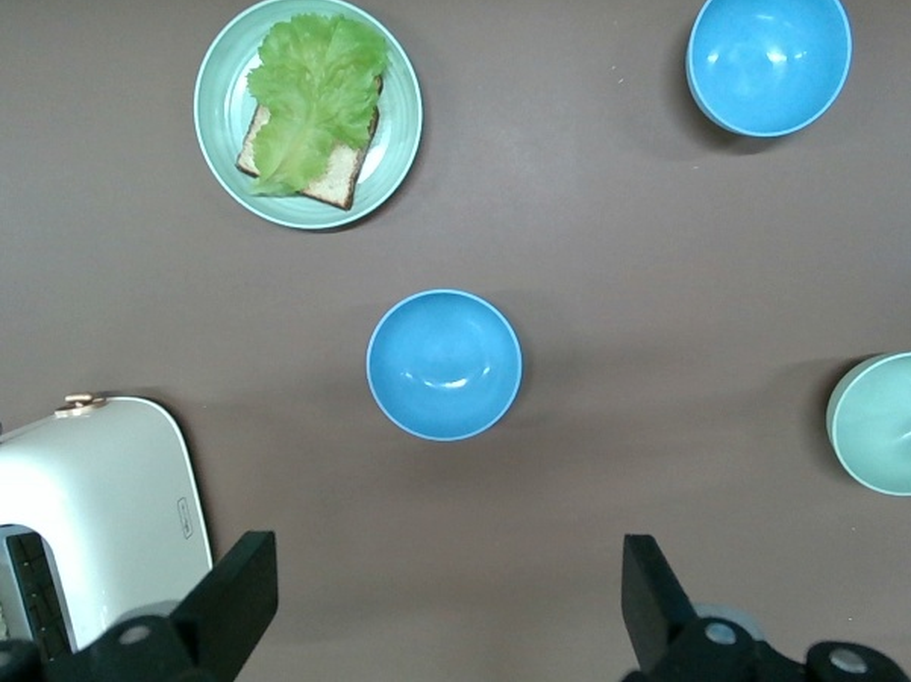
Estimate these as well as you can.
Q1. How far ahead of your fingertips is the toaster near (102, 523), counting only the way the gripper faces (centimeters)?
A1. 26.2 cm

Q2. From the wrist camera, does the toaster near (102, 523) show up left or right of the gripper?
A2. Left

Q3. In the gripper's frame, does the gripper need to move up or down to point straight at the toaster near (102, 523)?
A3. Down

